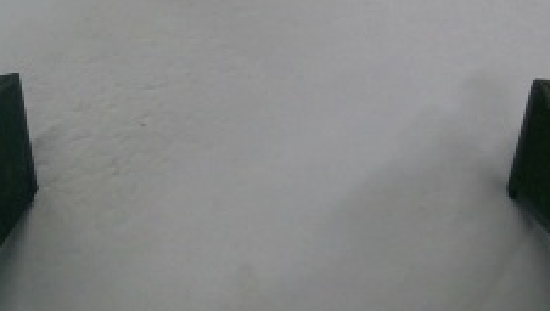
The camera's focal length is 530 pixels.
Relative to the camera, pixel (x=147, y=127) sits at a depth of 10.2 centimetres.
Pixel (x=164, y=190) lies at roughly 9.8 centimetres from the camera.
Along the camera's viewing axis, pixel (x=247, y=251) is 9.6 centimetres out.
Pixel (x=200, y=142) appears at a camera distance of 10.2 centimetres.
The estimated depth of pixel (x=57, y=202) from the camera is 9.5 centimetres.
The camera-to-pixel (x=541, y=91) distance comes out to 8.4 centimetres.
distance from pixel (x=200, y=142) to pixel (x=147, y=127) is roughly 1.1 centimetres
